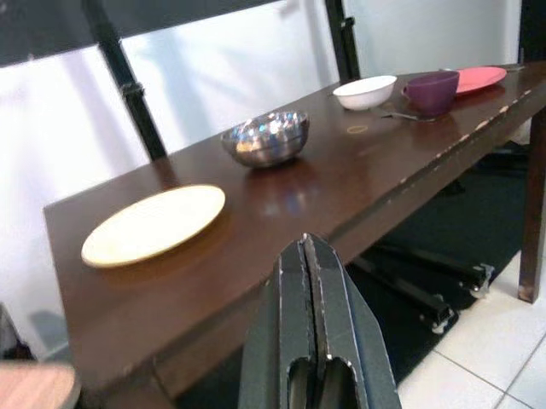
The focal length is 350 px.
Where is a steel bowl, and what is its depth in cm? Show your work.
Pixel: (264, 137)
Endpoints: (230, 155), (309, 124)
Apparent span = sqrt((309 - 230)**2 + (155 - 124)**2) = 85 px
Actual span ~ 14.7 cm
Depth = focal length * actual span / apparent span = 350 * 14.7 / 85 = 60.5 cm
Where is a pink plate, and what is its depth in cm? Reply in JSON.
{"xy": [480, 79], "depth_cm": 72.4}
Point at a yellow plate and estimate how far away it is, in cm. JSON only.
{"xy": [153, 224], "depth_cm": 53.0}
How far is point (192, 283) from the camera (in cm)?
37.1
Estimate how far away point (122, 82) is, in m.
0.897
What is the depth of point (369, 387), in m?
0.062
